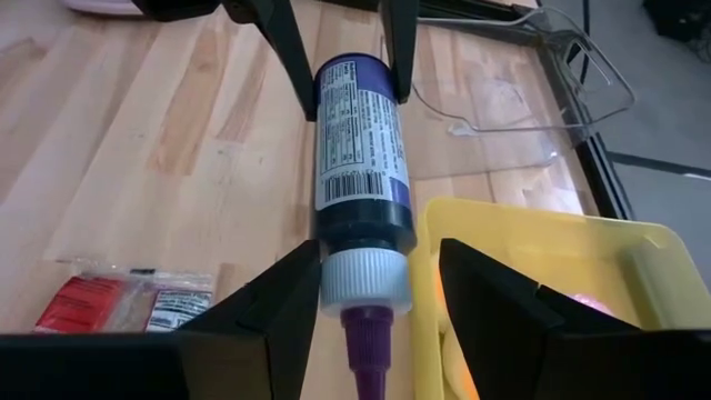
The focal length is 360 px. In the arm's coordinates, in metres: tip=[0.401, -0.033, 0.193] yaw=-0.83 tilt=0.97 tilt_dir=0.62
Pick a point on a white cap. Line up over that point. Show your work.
White cap: pixel (364, 277)
Spot straight below the gripper: (389, 259)
Offset right in the picture ≈ -0.010 m
Offset up in the picture ≈ -0.009 m
Picture right, in the arm's axes = (cos(yaw), sin(yaw)) = (cos(-0.83), sin(-0.83)) = (0.675, -0.738)
Picture up, in the arm's axes = (-sin(yaw), cos(yaw)) = (0.738, 0.675)
Move = offset right · picture right + offset up · picture up = -0.010 · (0.675, -0.738) + (-0.009) · (0.738, 0.675) = (-0.013, 0.001) m
Target = tip + move = (0.401, -0.033) + (-0.013, 0.001) = (0.388, -0.032) m
Distance to move = √((-0.013)² + 0.001²) = 0.013 m
Lined up before moving (within 0.02 m)? 0.013 < 0.02, so yes
